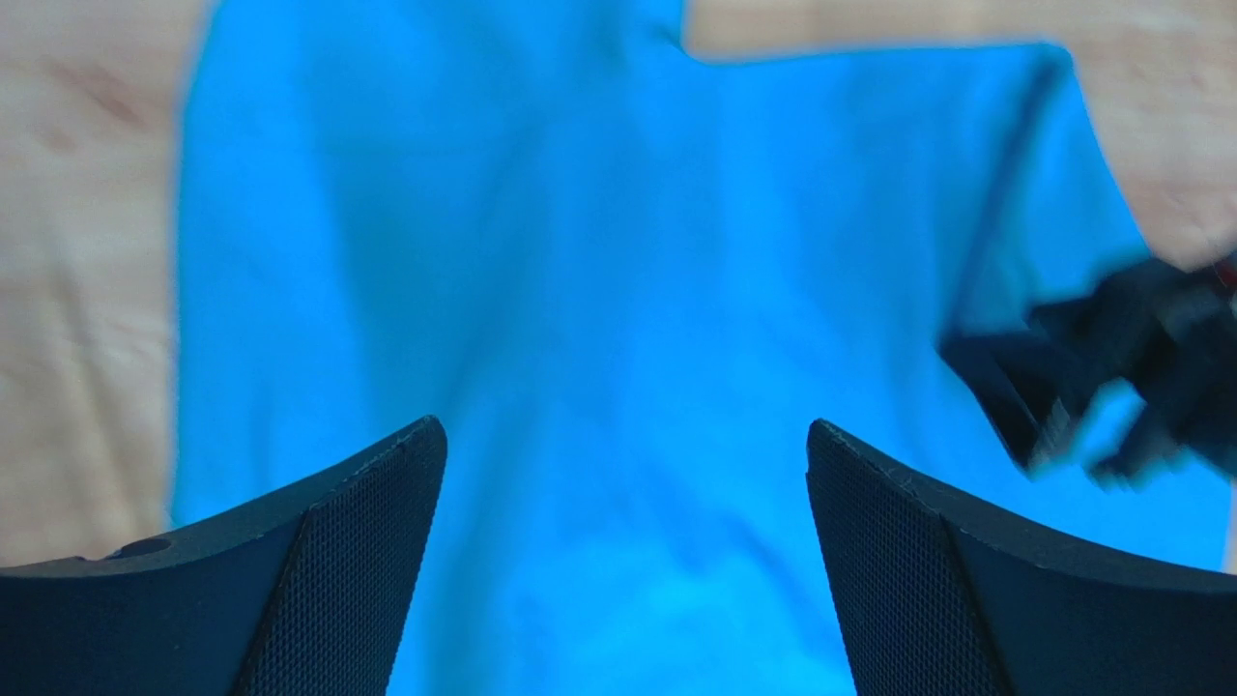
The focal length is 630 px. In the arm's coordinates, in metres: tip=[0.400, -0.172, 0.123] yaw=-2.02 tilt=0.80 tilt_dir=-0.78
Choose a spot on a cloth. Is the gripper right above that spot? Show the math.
Cloth: at (556, 235)
Going straight down, the gripper lands at: (539, 364)
Offset right in the image ≈ 0.007 m
Offset up in the image ≈ 0.052 m
Image right, in the arm's axes = (cos(yaw), sin(yaw)) = (cos(-2.02), sin(-2.02)) = (-0.434, -0.901)
Image up, in the arm's axes = (-sin(yaw), cos(yaw)) = (0.901, -0.434)
Move = offset right × image right + offset up × image up = 0.007 × (-0.434, -0.901) + 0.052 × (0.901, -0.434) = (0.044, -0.029) m
New position = tip + move = (0.400, -0.172) + (0.044, -0.029) = (0.444, -0.201) m
Length of the move = √(0.044² + (-0.029)²) = 0.053 m
Lined up (within 0.02 m)? 0.053 ≥ 0.02, so no
